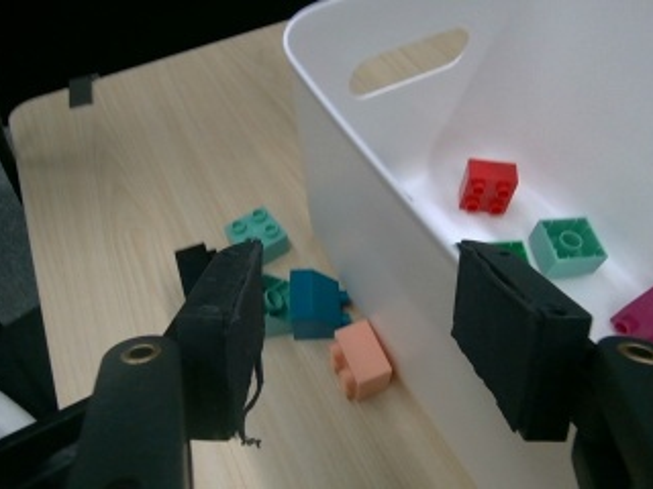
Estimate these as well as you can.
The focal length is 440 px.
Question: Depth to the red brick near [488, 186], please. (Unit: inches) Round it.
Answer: Approx. 11 in.

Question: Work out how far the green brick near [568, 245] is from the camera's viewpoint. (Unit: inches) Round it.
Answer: Approx. 11 in.

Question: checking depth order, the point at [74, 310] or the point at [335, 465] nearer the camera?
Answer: The point at [335, 465].

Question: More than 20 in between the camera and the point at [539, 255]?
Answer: No.

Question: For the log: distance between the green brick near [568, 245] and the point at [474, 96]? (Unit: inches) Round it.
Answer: Approx. 5 in.

